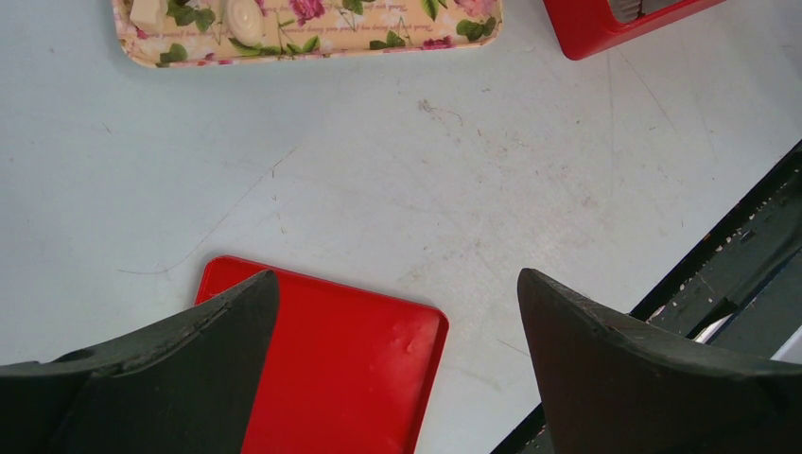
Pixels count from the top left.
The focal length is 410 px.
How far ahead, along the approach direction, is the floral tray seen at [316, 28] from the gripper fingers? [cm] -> Approx. 25.0 centimetres.
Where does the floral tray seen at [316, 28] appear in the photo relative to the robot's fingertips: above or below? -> The floral tray seen at [316, 28] appears above the robot's fingertips in the photo.
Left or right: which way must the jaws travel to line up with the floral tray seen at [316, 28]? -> Easy: left.
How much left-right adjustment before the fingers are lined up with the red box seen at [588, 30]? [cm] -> Estimate: 15.2 centimetres right.
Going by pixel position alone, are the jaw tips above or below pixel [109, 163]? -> The jaw tips appear below pixel [109, 163] in the image.
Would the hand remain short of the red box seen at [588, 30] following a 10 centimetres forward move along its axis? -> yes
